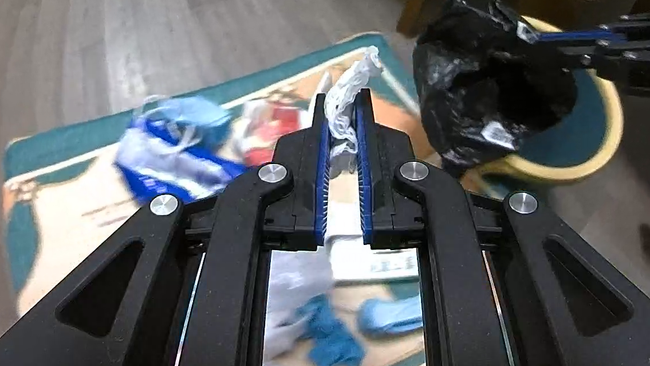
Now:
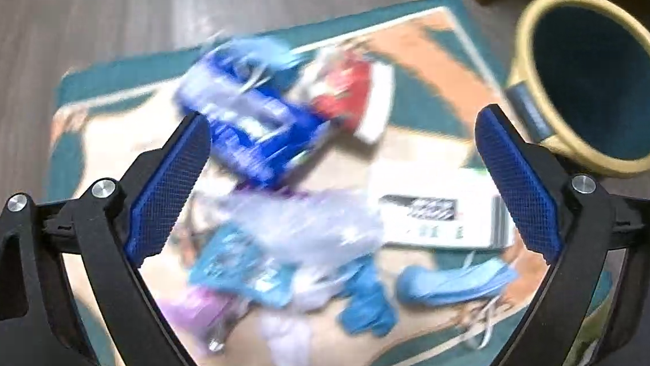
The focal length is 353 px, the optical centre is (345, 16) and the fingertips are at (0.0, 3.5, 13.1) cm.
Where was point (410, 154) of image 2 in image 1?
[351, 195]
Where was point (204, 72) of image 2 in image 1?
[139, 136]
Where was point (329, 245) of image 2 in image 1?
[280, 290]
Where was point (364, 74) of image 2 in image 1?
[293, 123]
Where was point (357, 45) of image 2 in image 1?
[283, 95]
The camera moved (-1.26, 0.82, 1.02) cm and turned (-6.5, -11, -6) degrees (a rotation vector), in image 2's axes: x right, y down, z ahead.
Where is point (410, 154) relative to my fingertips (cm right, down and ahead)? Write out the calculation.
Same point in image 1: (351, 195)
Lens distortion: too large to triangulate
Depth: about 30.1 cm
Right of the camera: about 5.9 cm
Down from the camera: about 12.5 cm
From the fingertips = (right, down, depth) - fingertips = (5.9, 12.5, 30.1) - (0.0, 3.5, 13.1) = (5.9, 9.0, 17.0) cm
Between the fingers? no
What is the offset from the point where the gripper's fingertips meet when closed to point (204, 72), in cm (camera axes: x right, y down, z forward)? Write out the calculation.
Same point in image 1: (139, 136)
Lens distortion: too large to triangulate
Depth: about 29.2 cm
Right of the camera: about -12.5 cm
Down from the camera: about 4.9 cm
From the fingertips = (right, down, depth) - fingertips = (-12.5, 4.9, 29.2) - (0.0, 3.5, 13.1) = (-12.5, 1.4, 16.1) cm
Between the fingers? no
